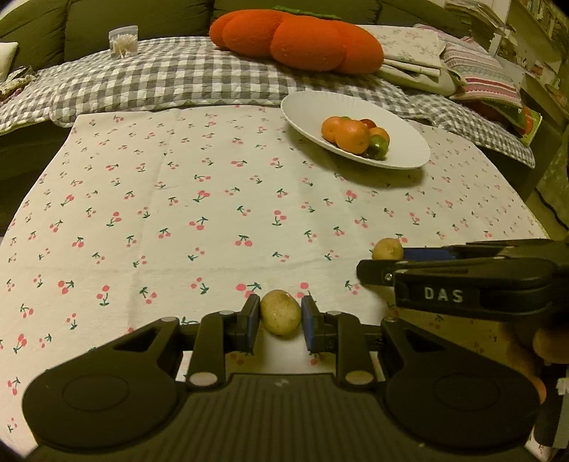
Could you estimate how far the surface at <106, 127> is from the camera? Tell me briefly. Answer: 0.308 m.
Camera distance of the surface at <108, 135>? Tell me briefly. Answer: Maybe 0.297 m.
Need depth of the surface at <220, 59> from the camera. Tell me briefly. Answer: The depth is 0.374 m.
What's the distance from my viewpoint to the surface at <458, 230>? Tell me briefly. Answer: It's roughly 0.258 m from the lens.
